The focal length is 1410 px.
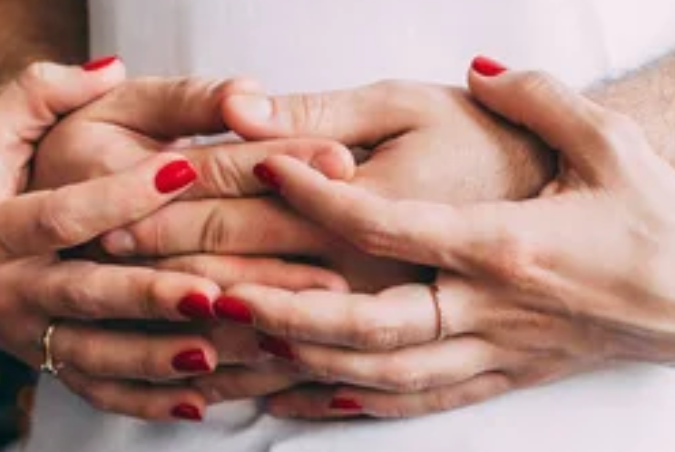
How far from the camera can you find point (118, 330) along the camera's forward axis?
66cm

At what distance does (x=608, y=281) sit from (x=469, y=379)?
8 cm

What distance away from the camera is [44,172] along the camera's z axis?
69 centimetres

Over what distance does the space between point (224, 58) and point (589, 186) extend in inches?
7.8

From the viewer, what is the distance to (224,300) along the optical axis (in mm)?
605

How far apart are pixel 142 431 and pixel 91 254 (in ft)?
0.29

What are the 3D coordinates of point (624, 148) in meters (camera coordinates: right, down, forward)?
(0.12, -0.03, 0.58)

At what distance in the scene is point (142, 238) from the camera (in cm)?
64

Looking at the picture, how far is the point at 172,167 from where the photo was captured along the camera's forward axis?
24.7 inches

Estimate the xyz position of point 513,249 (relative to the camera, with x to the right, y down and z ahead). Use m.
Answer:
(0.07, 0.01, 0.57)

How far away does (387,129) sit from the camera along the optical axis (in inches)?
24.2

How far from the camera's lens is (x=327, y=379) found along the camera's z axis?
0.61 m

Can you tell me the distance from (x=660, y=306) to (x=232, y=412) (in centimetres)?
21

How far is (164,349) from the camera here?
63 centimetres

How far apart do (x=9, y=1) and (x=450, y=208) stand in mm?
437

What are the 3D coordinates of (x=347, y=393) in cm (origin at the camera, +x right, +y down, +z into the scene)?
(0, 7, 62)

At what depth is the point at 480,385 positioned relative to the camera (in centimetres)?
61

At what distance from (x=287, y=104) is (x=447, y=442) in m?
0.16
